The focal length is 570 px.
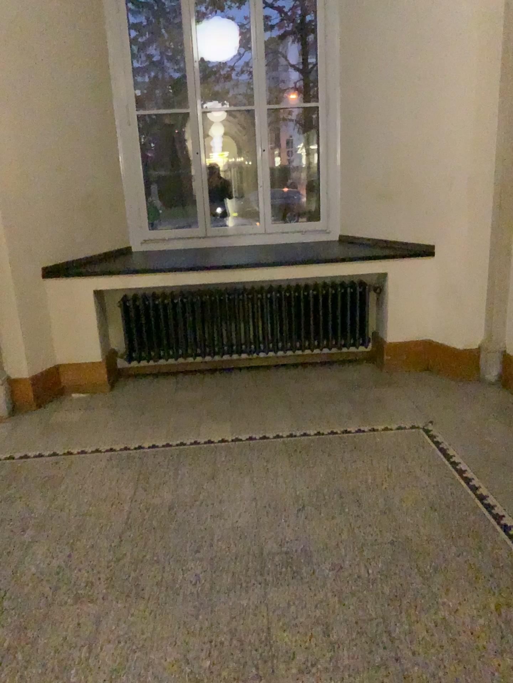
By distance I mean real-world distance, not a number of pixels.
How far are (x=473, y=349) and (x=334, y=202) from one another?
5.80 ft

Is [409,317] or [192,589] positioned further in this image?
[409,317]

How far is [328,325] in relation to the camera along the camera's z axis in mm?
4363

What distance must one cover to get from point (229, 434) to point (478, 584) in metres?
1.66

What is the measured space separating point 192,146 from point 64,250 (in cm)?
144

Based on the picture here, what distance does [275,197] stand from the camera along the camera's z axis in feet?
16.3

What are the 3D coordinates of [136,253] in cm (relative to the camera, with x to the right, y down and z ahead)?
(-103, -70, 491)

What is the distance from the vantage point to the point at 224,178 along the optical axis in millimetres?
4910

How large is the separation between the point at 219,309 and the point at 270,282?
435 mm

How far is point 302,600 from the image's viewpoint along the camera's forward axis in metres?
2.07

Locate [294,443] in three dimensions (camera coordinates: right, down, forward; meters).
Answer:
(0.22, 0.63, 3.29)

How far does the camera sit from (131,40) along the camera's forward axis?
15.0 feet

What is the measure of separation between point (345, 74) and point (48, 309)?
299 cm

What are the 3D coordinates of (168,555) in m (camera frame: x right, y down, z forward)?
(-0.36, 0.91, 2.35)

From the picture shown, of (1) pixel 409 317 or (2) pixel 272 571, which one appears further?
(1) pixel 409 317

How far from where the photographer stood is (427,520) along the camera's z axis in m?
2.51

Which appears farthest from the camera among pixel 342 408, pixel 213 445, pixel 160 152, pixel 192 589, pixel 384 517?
pixel 160 152

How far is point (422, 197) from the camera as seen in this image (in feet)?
13.6

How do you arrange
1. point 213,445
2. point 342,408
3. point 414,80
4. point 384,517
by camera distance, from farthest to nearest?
point 414,80 > point 342,408 > point 213,445 > point 384,517

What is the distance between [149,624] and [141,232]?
355 cm

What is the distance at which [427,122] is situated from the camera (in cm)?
397

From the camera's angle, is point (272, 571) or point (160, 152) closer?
point (272, 571)

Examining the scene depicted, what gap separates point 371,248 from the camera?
13.9 feet
